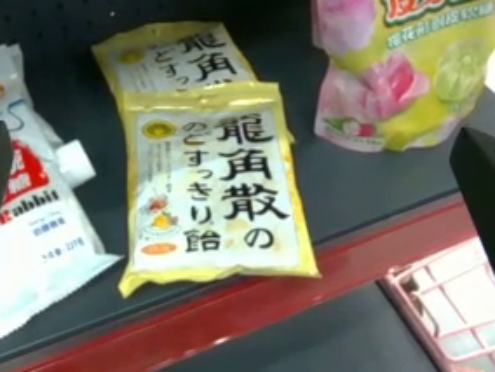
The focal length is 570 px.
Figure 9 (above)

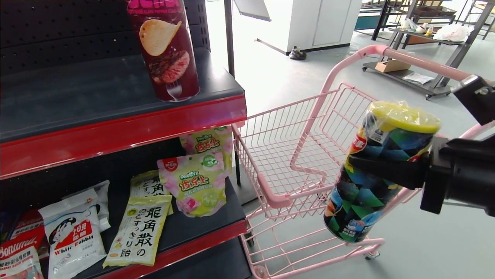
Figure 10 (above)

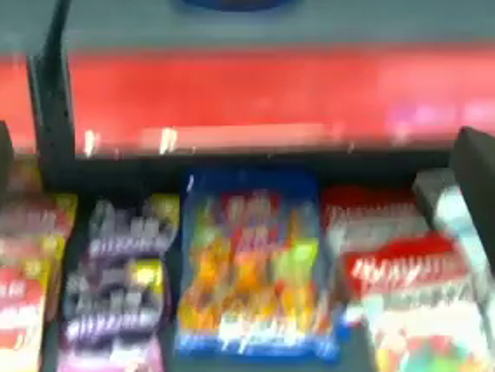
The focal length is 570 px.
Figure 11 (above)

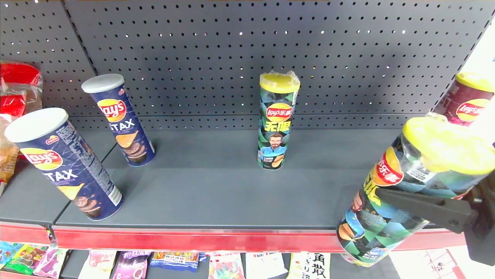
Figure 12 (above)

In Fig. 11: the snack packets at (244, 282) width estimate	0.157m
